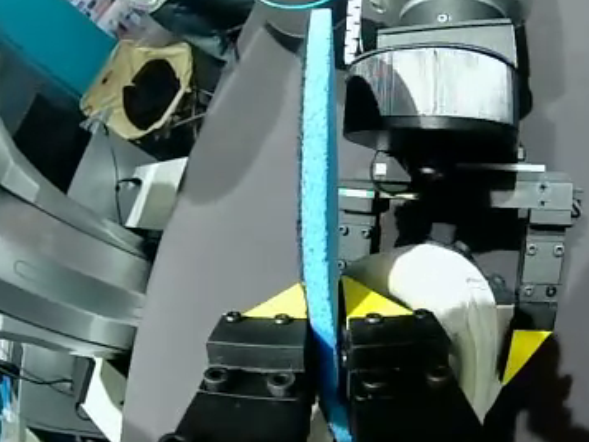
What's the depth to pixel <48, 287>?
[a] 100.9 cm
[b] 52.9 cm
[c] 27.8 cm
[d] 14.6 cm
b
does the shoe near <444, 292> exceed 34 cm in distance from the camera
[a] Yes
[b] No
b
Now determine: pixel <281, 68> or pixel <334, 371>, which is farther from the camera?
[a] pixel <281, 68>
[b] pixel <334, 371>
a
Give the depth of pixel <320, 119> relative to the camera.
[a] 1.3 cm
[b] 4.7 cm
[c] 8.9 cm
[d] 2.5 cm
c
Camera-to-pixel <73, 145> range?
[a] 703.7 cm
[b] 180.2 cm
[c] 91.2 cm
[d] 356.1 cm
c
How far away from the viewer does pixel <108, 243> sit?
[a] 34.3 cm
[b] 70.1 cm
b
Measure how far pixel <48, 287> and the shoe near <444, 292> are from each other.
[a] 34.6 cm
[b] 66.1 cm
b
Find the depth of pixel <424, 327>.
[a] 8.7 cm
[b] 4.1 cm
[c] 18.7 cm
a
